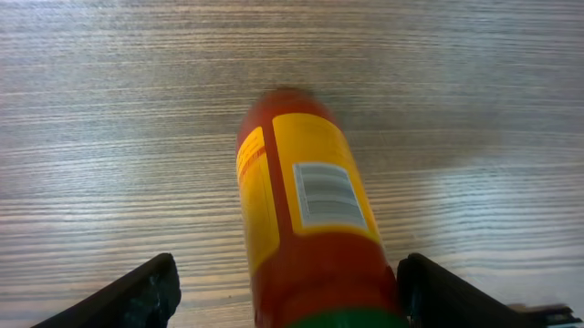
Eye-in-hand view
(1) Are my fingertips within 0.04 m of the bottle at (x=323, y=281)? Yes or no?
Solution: yes
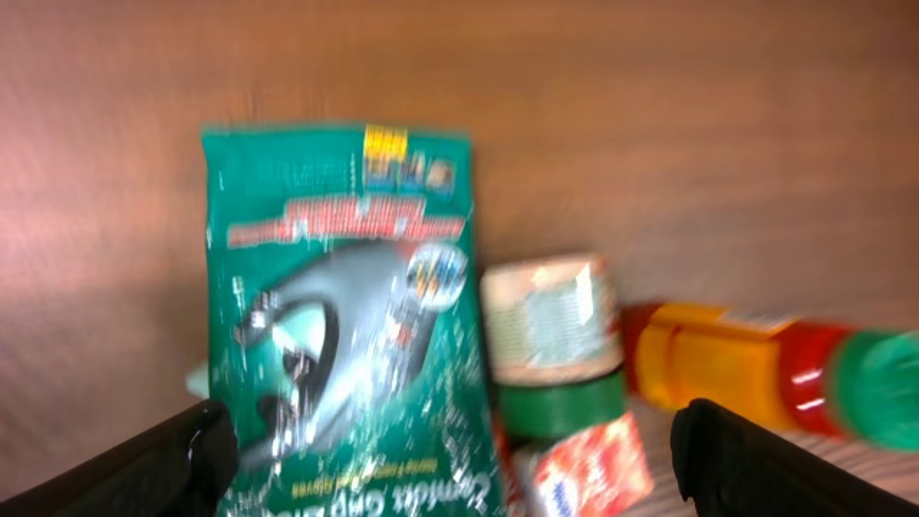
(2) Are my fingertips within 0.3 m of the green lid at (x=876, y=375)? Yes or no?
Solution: yes
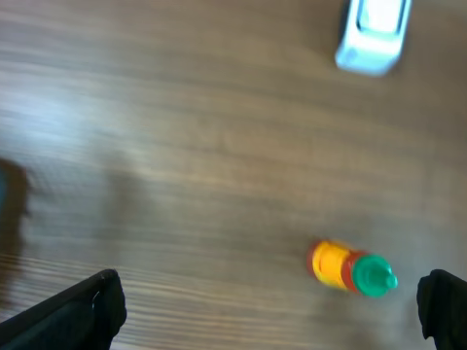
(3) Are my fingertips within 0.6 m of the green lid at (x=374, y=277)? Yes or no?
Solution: yes
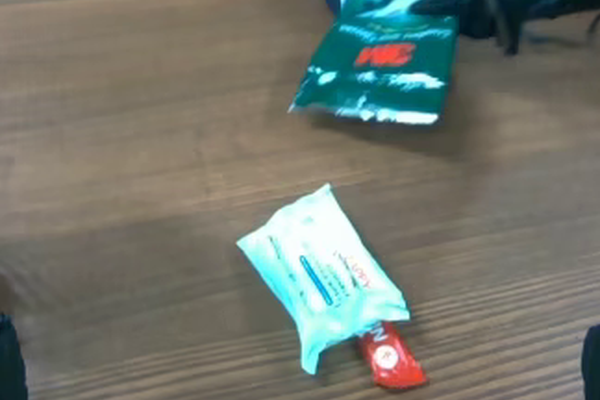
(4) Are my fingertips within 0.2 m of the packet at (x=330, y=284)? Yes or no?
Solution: no
